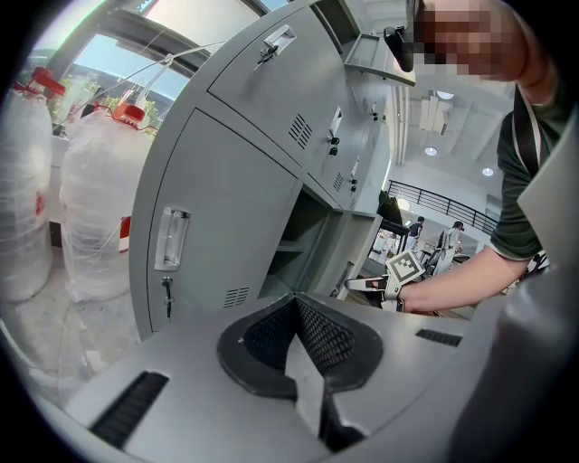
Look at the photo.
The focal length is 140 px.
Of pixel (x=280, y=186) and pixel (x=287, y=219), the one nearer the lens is pixel (x=280, y=186).
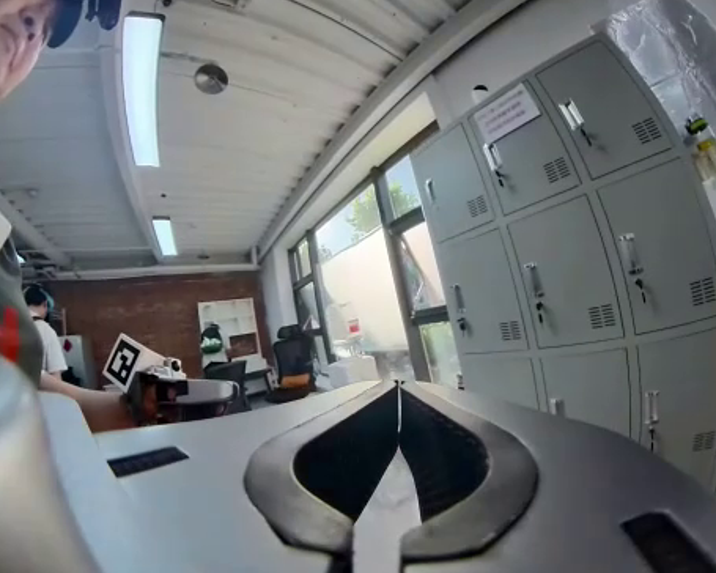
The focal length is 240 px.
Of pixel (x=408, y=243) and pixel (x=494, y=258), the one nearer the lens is pixel (x=494, y=258).
